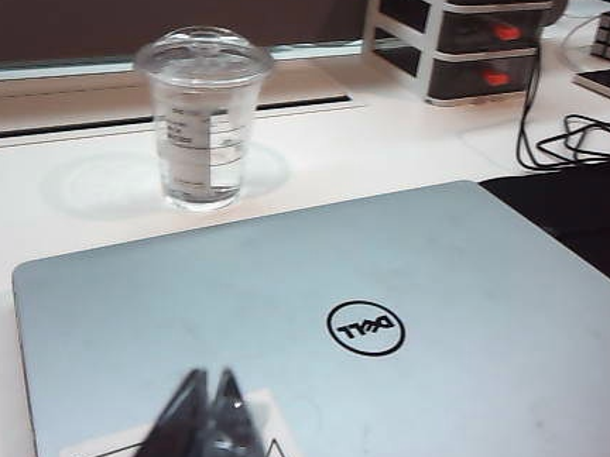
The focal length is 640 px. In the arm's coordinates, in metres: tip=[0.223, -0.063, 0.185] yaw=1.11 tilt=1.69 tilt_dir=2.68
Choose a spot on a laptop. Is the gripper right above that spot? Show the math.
Laptop: pixel (421, 333)
Going straight down, the gripper lands: below the picture
Error right in the picture ≈ 0.087 m
Error up in the picture ≈ 0.193 m
Picture right, in the arm's axes = (cos(yaw), sin(yaw)) = (cos(1.11), sin(1.11)) = (0.445, 0.896)
Picture up, in the arm's axes = (-sin(yaw), cos(yaw)) = (-0.896, 0.445)
Move = error right · picture right + error up · picture up = 0.087 · (0.445, 0.896) + 0.193 · (-0.896, 0.445) = (-0.134, 0.164) m
Goal = tip + move = (0.223, -0.063) + (-0.134, 0.164) = (0.089, 0.101) m
Length of the move = √((-0.134)² + 0.164²) = 0.212 m
Lined up (within 0.02 m)? 0.212 ≥ 0.02, so no
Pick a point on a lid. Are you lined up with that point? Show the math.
Lid: pixel (195, 55)
Going straight down, the gripper lands: below the picture
Error right in the picture ≈ -0.046 m
Error up in the picture ≈ 0.350 m
Picture right, in the arm's axes = (cos(yaw), sin(yaw)) = (cos(1.11), sin(1.11)) = (0.445, 0.896)
Picture up, in the arm's axes = (-sin(yaw), cos(yaw)) = (-0.896, 0.445)
Move = error right · picture right + error up · picture up = -0.046 · (0.445, 0.896) + 0.350 · (-0.896, 0.445) = (-0.334, 0.115) m
Goal = tip + move = (0.223, -0.063) + (-0.334, 0.115) = (-0.111, 0.052) m
Length of the move = √((-0.334)² + 0.115²) = 0.353 m
Lined up (within 0.02 m)? 0.353 ≥ 0.02, so no
